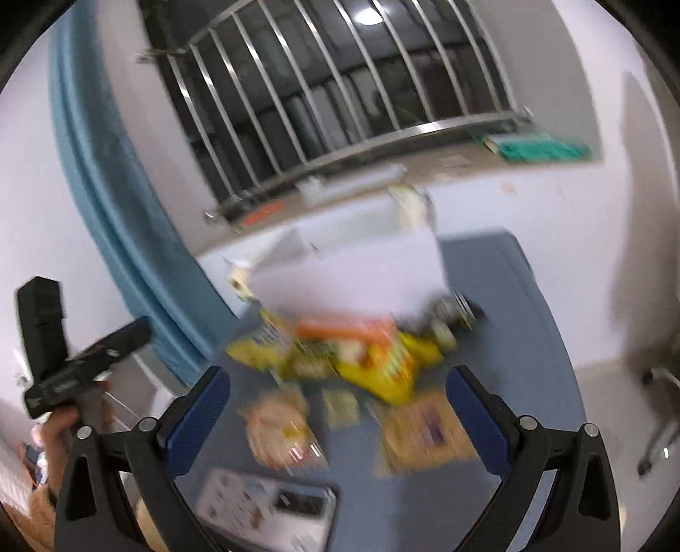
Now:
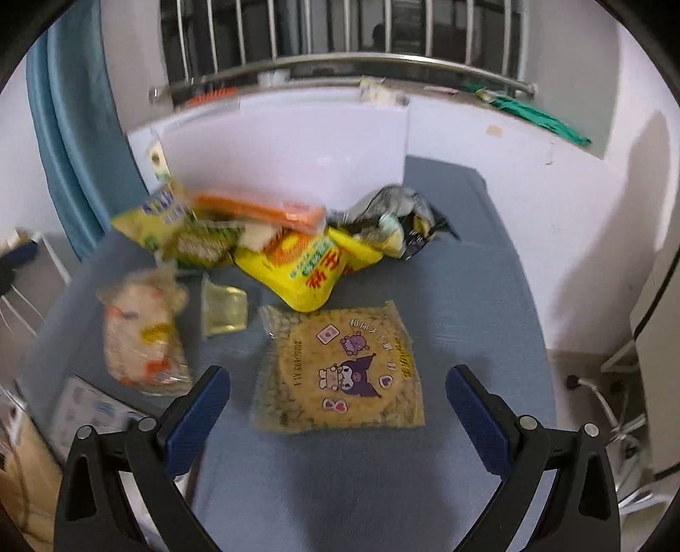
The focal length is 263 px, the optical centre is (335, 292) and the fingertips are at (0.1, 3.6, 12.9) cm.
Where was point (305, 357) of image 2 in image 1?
[402, 432]
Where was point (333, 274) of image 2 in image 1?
[410, 372]
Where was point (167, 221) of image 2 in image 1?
[279, 351]
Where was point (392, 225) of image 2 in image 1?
[443, 332]
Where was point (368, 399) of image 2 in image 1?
[444, 448]
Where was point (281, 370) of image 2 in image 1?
[389, 442]
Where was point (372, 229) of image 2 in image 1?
[431, 335]
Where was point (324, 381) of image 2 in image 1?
[415, 444]
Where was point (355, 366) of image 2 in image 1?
[433, 431]
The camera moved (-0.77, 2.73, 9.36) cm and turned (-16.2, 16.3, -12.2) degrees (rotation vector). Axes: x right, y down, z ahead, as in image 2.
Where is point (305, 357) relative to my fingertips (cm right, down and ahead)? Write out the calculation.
In image 1: (402, 432)
Lens distortion: too large to triangulate
Depth ≈ 15.1 cm
Right of the camera = (x - centre x) · depth / focal length = (305 - 335) · 15.1 / 263 = -1.7 cm
Down from the camera = (y - centre y) · depth / focal length = (357 - 292) · 15.1 / 263 = 3.7 cm
Offset = (right, down, depth) - fingertips = (-1.7, 3.7, 15.1) - (0.1, 3.6, 12.9) = (-1.8, 0.1, 2.2) cm
Is that point where the fingertips would close? no
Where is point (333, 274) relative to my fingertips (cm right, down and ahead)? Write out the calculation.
In image 1: (410, 372)
Lens distortion: too large to triangulate
Depth ≈ 18.0 cm
Right of the camera = (x - centre x) · depth / focal length = (333 - 335) · 18.0 / 263 = -0.1 cm
Down from the camera = (y - centre y) · depth / focal length = (274 - 292) · 18.0 / 263 = -1.2 cm
Offset = (right, down, depth) - fingertips = (-0.1, -1.2, 18.0) - (0.1, 3.6, 12.9) = (-0.2, -4.8, 5.1) cm
Is that point where the fingertips would close? no
